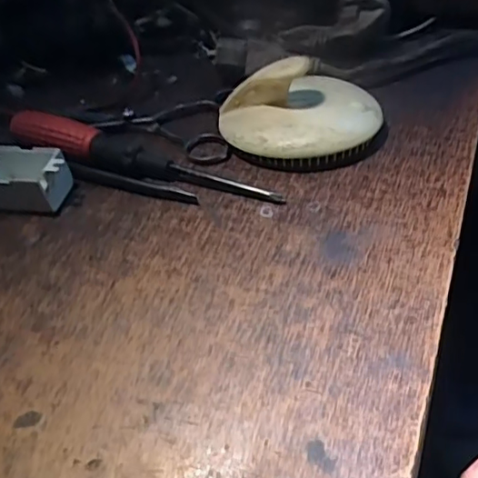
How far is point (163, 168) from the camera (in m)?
0.295
